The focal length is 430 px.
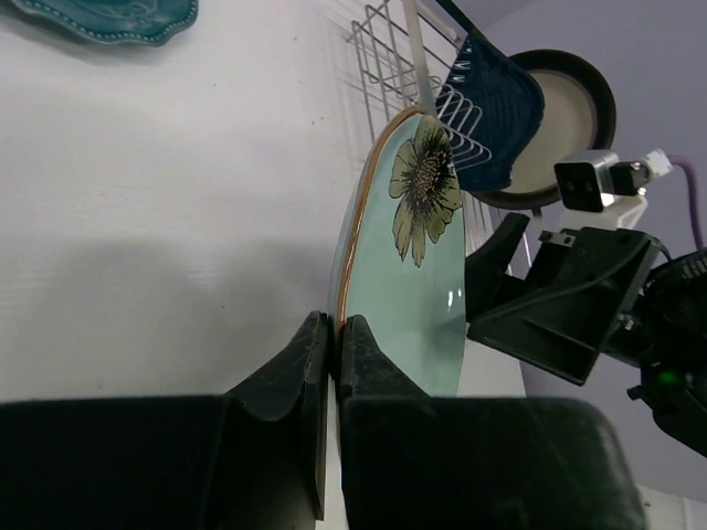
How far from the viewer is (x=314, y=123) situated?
1.454 feet

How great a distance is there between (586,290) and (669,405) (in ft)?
0.465

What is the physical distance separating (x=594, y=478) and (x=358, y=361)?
0.069 metres

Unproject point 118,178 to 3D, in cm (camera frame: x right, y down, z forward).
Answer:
(-15.3, -6.0, 27.5)

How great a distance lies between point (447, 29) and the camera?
823 mm

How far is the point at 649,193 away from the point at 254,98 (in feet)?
2.082

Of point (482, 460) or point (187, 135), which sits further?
point (187, 135)

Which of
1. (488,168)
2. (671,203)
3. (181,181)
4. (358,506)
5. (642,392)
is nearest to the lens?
(358,506)

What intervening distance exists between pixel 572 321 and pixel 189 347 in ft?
0.808

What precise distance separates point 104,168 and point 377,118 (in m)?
0.356

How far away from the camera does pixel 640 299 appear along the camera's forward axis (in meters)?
0.318

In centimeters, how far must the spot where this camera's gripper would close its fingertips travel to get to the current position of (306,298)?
23.9

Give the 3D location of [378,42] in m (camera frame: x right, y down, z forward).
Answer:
(0.029, -0.309, 0.579)

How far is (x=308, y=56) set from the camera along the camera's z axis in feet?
1.509

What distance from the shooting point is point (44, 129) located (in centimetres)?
24.7

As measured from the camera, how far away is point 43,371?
224 mm

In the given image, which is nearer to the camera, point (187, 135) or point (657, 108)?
point (187, 135)

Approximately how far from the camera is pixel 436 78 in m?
0.718

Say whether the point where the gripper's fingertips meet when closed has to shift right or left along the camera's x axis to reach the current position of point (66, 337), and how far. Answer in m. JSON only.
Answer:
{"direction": "left", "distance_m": 0.154}

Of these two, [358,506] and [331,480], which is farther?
[331,480]

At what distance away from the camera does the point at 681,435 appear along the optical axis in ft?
1.061

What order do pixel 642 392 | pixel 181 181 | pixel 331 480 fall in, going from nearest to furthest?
pixel 331 480, pixel 181 181, pixel 642 392

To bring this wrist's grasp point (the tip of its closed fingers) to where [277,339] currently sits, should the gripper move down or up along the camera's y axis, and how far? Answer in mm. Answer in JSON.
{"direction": "down", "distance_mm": 39}

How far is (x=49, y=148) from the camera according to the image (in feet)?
0.810

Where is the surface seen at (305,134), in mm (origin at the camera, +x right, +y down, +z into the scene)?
(-51, -136, 428)

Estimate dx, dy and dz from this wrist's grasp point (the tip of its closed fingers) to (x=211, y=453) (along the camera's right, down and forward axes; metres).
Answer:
(-0.006, -0.001, -0.114)

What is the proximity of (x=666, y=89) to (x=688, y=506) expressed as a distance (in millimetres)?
649
